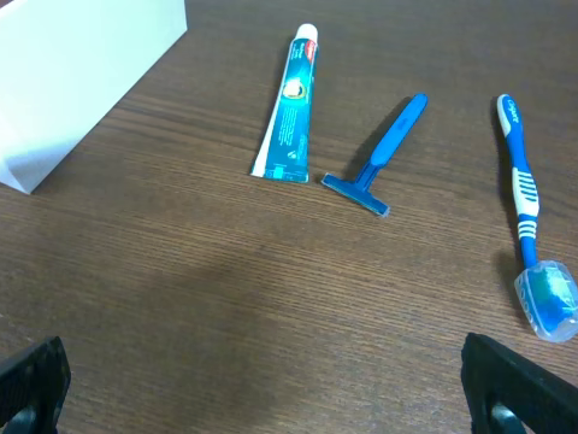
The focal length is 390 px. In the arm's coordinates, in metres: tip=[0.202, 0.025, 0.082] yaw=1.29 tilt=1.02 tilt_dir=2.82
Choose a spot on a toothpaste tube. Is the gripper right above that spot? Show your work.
Toothpaste tube: pixel (281, 158)
Spot straight below the gripper: (243, 411)
Gap right in the picture: about 0.020 m
Gap up in the picture: about 0.140 m
Picture right, in the arm's axes = (cos(yaw), sin(yaw)) = (cos(1.29), sin(1.29)) = (0.277, 0.961)
Picture up, in the arm's axes = (-sin(yaw), cos(yaw)) = (-0.961, 0.277)
Move = gap right * picture right + gap up * picture up = 0.020 * (0.277, 0.961) + 0.140 * (-0.961, 0.277) = (-0.129, 0.058) m
Target = tip + move = (0.202, 0.025) + (-0.129, 0.058) = (0.073, 0.083) m
Distance to move = sqrt((-0.129)^2 + 0.058^2) = 0.141 m
Lined up (within 0.02 m)? 0.141 >= 0.02, so no
